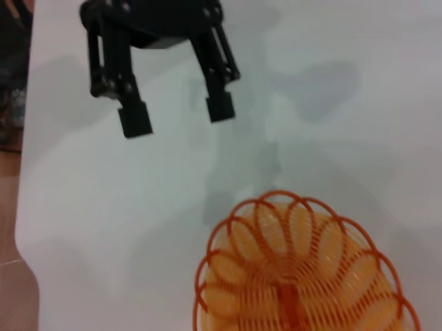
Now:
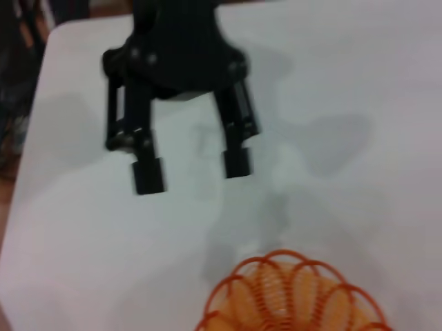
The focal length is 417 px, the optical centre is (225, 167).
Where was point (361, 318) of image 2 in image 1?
[354, 247]
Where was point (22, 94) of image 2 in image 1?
[15, 67]
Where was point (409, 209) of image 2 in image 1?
[400, 146]
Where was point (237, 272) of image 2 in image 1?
[235, 214]
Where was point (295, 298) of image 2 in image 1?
[292, 234]
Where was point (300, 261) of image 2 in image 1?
[293, 199]
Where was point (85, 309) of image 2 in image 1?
[97, 260]
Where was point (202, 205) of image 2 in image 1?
[199, 157]
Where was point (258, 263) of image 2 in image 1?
[254, 205]
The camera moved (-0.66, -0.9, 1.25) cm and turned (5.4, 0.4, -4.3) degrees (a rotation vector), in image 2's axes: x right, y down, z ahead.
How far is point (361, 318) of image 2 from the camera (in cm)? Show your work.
In image 1: (354, 247)
Lens distortion: small
Corrected for the turn = (354, 247) rotated by (-5.4, -0.4, 4.3) degrees = (346, 298)
Parallax in y = 298 - 318 = -20 px
Pixels from centre = 298 - 167 = 131 px
Depth = (focal length * move down - pixels from centre * move ahead) / parallax = (417 * (-0.9) - 131 * 1.25) / (-20) = (-375.3 - 163.75) / (-20) = -539.05 / (-20) = 27.0 cm
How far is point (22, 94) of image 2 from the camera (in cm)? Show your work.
In image 1: (15, 67)
Lens distortion: small
Corrected for the turn = (15, 67) rotated by (-5.4, -0.4, 4.3) degrees = (22, 92)
Parallax in y = 92 - 94 = -2 px, too small to triangulate
Estimated depth ≈ 154.7 cm
